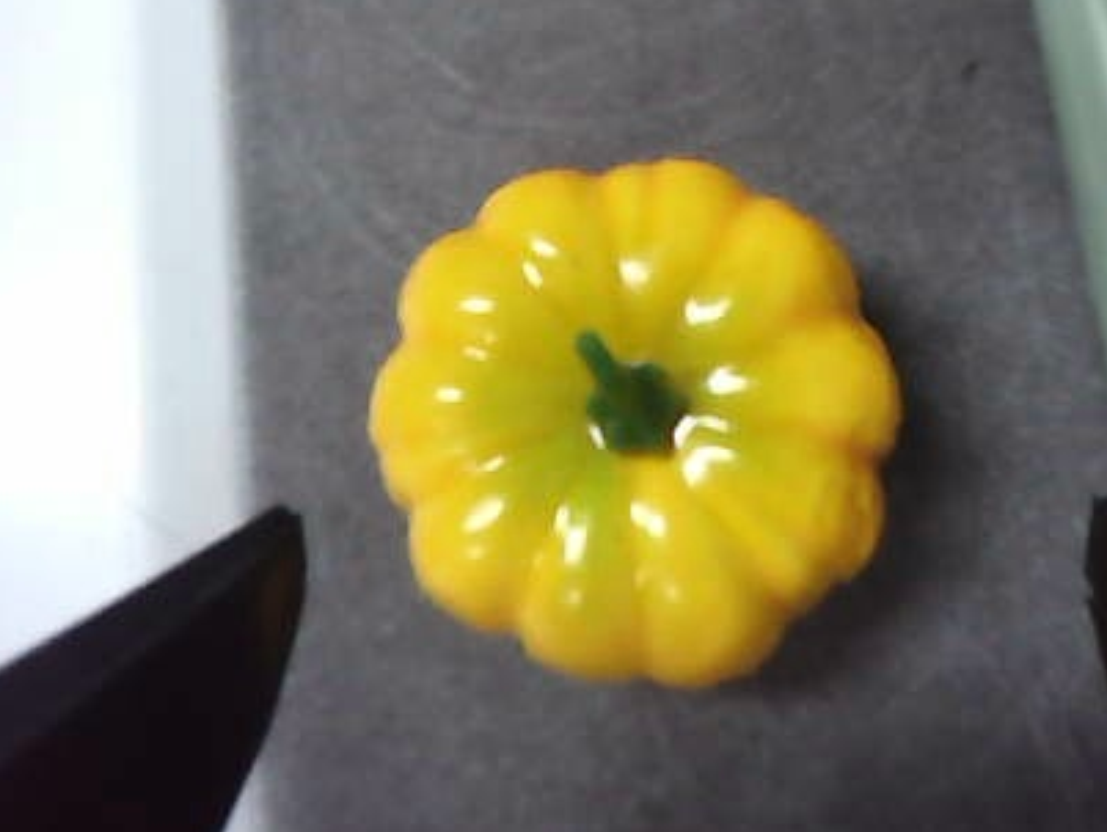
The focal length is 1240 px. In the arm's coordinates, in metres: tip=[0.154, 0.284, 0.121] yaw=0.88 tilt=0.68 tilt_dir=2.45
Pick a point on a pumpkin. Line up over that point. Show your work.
Pumpkin: at (634, 420)
Where the gripper would land: (700, 572)
Offset right in the picture ≈ -0.010 m
Offset up in the picture ≈ 0.019 m
Picture right, in the arm's axes = (cos(yaw), sin(yaw)) = (cos(0.88), sin(0.88)) = (0.637, 0.771)
Picture up, in the arm's axes = (-sin(yaw), cos(yaw)) = (-0.771, 0.637)
Move = offset right · picture right + offset up · picture up = -0.010 · (0.637, 0.771) + 0.019 · (-0.771, 0.637) = (-0.021, 0.004) m
Target = tip + move = (0.154, 0.284) + (-0.021, 0.004) = (0.133, 0.288) m
Distance to move = √((-0.021)² + 0.004²) = 0.021 m
Lined up before moving (within 0.02 m)? 0.021 ≥ 0.02, so no
